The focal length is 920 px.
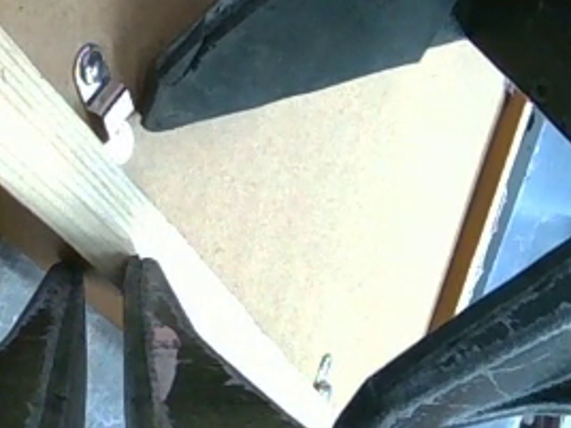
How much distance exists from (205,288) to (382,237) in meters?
0.14

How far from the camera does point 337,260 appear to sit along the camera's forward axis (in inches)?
10.86

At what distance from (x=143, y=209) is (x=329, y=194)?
0.368 feet

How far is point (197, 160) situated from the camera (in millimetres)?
180

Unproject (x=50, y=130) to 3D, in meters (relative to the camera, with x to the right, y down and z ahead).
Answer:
(-0.031, -0.011, 0.117)

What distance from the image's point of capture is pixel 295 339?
26.0 centimetres

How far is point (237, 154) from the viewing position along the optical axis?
19.6 centimetres

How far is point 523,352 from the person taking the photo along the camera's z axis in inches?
4.72

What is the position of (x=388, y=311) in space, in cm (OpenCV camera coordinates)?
(3.5, 3.4, 34.3)

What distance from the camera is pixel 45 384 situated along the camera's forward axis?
90mm

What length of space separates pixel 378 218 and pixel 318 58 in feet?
0.45

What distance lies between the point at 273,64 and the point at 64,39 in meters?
0.04

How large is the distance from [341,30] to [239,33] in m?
0.03

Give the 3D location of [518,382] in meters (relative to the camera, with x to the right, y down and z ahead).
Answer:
(0.030, 0.022, 0.130)

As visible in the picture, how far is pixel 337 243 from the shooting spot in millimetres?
272

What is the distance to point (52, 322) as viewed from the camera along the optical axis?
4.22 inches

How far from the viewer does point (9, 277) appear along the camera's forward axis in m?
0.15
